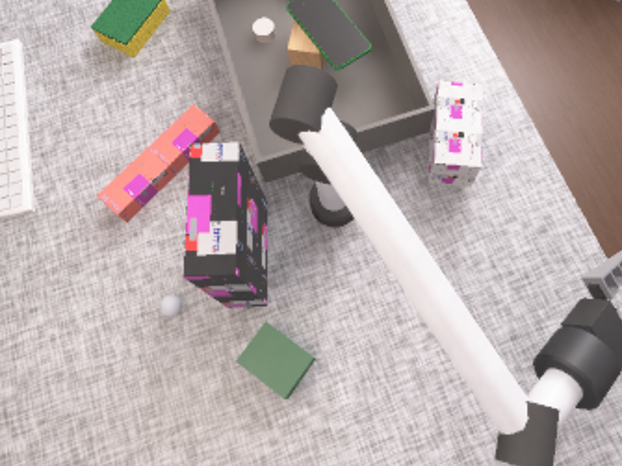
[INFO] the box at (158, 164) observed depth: 83 centimeters
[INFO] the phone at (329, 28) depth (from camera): 84 centimeters
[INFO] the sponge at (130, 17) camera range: 90 centimeters
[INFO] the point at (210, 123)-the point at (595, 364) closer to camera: the point at (595, 364)
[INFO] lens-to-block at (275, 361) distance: 73 centimeters
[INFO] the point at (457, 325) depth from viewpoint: 54 centimeters
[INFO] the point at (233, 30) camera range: 92 centimeters
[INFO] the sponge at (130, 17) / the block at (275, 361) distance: 58 centimeters
